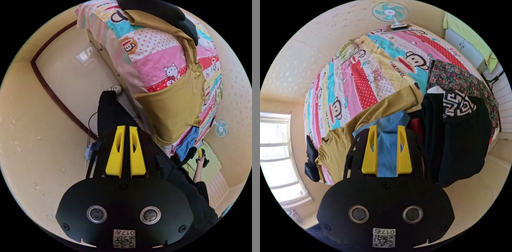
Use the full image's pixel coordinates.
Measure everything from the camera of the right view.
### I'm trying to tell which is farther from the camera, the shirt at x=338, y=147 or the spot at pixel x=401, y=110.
The shirt at x=338, y=147.

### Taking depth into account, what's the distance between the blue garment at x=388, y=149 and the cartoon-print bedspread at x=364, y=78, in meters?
0.487 meters.

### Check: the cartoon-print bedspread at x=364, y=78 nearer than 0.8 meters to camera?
Yes.

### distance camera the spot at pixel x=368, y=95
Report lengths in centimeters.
42.8 centimeters.

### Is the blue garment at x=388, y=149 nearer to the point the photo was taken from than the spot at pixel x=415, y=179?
No.

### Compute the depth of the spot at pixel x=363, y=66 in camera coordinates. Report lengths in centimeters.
44.8 centimeters.

